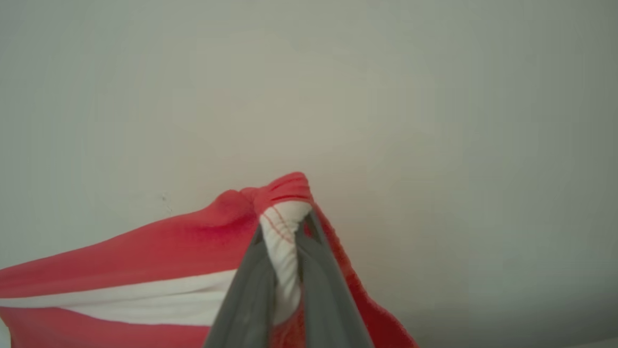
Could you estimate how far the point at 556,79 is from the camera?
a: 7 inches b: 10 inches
b: 10 inches

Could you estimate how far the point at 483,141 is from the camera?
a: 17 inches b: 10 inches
b: 10 inches

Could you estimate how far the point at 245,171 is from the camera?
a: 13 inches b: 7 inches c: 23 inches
a: 13 inches

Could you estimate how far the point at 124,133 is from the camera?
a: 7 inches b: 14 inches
b: 14 inches

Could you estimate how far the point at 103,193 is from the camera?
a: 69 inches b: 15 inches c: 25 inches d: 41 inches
b: 15 inches

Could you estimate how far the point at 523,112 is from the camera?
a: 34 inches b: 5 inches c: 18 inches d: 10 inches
d: 10 inches

